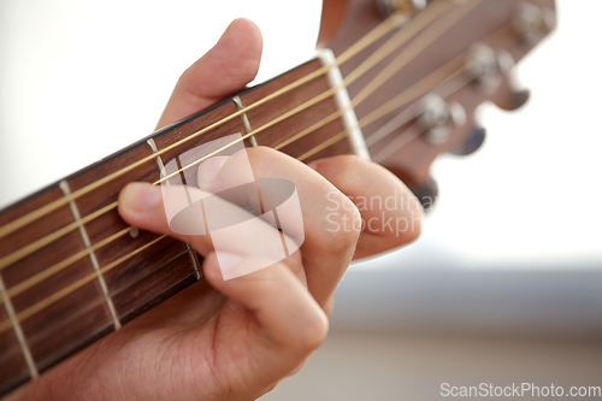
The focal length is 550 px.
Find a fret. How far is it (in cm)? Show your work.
Location: (90, 254)
Opposite edges: (63, 180), (118, 329)
Size in pixels = sqrt((118 - 63)^2 + (329 - 180)^2) = 159 px
Real size: about 4.1 cm
Depth = focal length * real size / size in pixels = 550 * 4.1 / 159 = 14.2 cm
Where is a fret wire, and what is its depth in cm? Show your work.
Location: (160, 175)
Opposite edges: (151, 139), (200, 278)
Size in pixels = sqrt((200 - 151)^2 + (278 - 139)^2) = 147 px
Real size: about 4.3 cm
Depth = focal length * real size / size in pixels = 550 * 4.3 / 147 = 16.1 cm
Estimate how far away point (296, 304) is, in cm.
14.1
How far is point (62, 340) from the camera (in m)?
0.140
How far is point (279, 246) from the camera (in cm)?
15.0
